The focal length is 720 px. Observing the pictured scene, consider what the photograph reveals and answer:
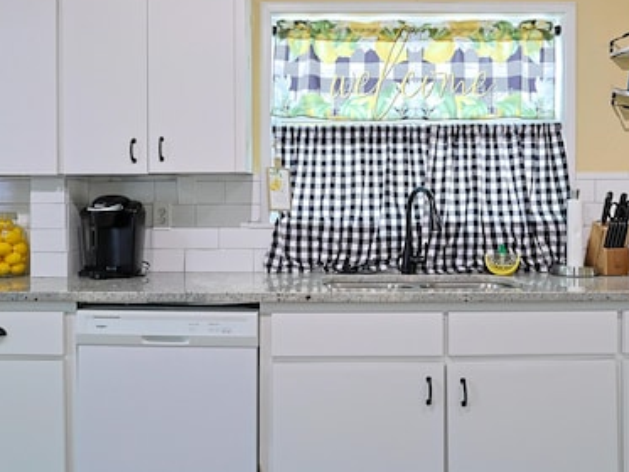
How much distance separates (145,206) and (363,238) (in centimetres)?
97

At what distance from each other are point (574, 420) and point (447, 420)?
0.42m

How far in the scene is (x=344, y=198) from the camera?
3212mm

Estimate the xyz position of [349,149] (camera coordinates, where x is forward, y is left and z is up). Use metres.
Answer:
(3.24, -0.16, 0.39)

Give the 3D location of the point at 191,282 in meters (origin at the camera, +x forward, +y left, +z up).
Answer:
(2.71, 0.47, -0.18)

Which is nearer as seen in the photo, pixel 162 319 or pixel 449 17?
pixel 162 319

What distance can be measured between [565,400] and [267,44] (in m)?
1.90

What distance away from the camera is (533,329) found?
7.93 feet

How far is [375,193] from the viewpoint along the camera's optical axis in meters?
3.22

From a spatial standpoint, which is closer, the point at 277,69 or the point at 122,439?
the point at 122,439

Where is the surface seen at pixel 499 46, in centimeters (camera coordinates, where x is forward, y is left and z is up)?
(326, -82, 84)

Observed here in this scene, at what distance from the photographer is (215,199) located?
10.5 feet

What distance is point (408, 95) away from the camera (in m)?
3.26

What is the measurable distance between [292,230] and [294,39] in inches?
33.6

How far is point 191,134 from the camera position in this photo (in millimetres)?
2829

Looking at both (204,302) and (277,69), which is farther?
(277,69)

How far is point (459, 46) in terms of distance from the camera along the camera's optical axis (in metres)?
3.27

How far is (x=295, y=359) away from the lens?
2.40 metres

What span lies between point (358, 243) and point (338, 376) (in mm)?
907

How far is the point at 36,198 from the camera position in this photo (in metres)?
2.95

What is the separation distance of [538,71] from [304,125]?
1.07 metres
